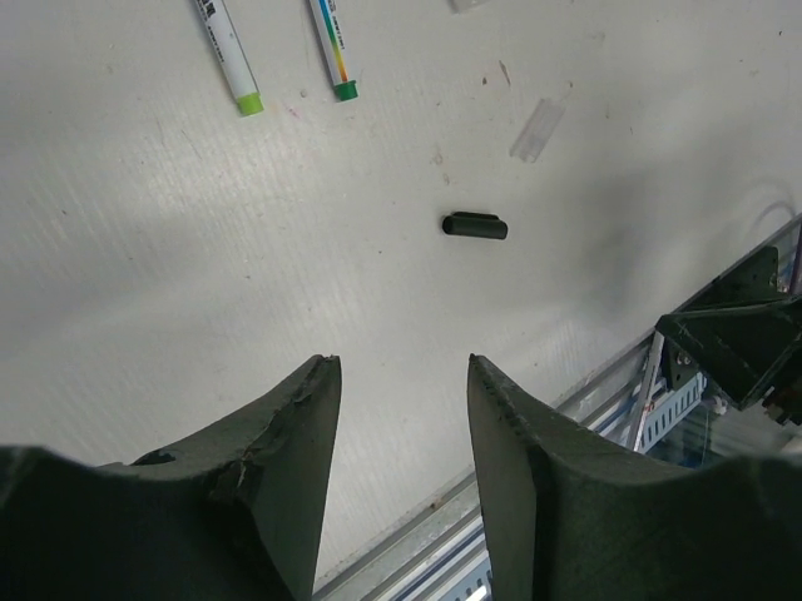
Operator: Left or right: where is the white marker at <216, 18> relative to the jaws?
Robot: left
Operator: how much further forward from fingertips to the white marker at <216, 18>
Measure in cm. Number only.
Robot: 13.0
